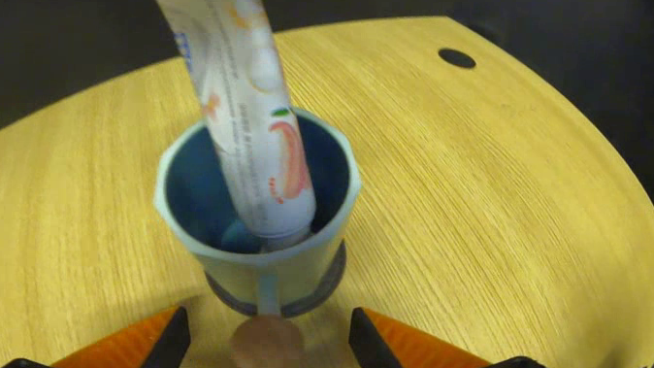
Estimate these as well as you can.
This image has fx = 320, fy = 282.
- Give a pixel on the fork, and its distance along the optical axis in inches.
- The camera can't see the fork from here.
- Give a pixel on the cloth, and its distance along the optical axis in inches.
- I can't tell, because I don't see any cloth.
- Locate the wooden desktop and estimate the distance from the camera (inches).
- (501, 219), 9 in
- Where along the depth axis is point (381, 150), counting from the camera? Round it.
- About 11 in.
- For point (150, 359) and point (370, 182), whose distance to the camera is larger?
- Point (370, 182) is more distant.
